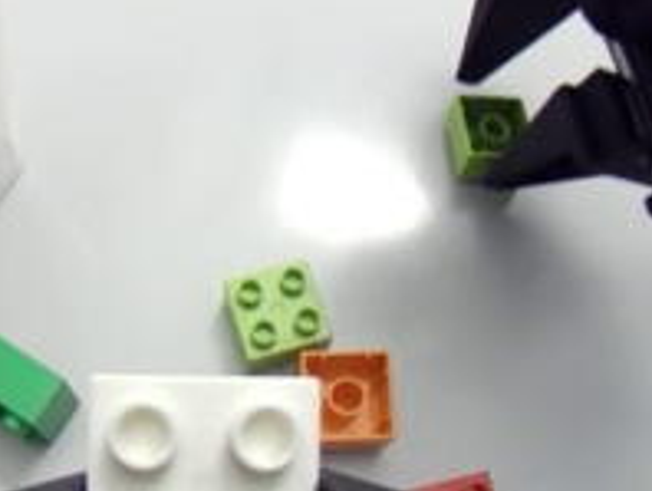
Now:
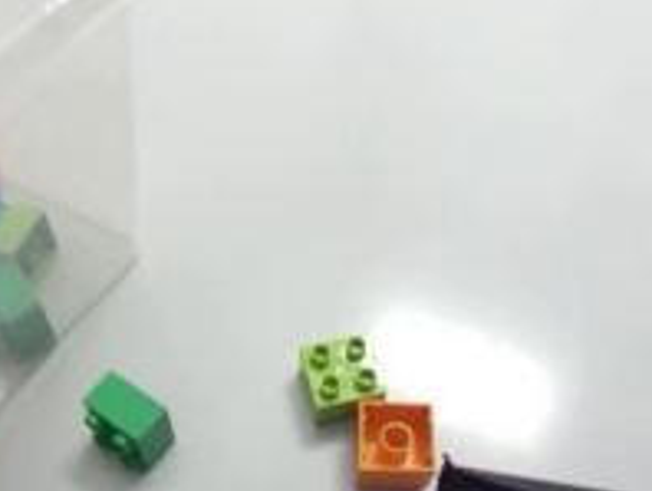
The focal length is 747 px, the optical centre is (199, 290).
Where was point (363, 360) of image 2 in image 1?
[302, 297]
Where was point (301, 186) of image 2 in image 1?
[215, 67]
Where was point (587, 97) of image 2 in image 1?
out of view
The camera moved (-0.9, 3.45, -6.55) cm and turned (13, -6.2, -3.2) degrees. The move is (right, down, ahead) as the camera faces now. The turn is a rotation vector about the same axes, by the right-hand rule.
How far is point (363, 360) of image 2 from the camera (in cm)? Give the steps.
In image 1: (302, 297)
Lens distortion: small
Corrected for the turn = (302, 297) rotated by (-13, 6.2, 3.2) degrees = (385, 480)
Parallax in y = 480 − 360 = 120 px
Pixels from centre = 480 − 290 = 190 px
Depth = (focal length × move down − pixels from centre × move ahead) ÷ parallax = (747 × 3.45 − 190 × (-6.55)) ÷ 120 = (2577.15 − (-1244.5)) ÷ 120 = 3821.65 ÷ 120 = 31.8 cm
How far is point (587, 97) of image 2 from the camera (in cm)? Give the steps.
In image 1: out of view, so can't triangulate
Estimated depth ≈ 43.8 cm
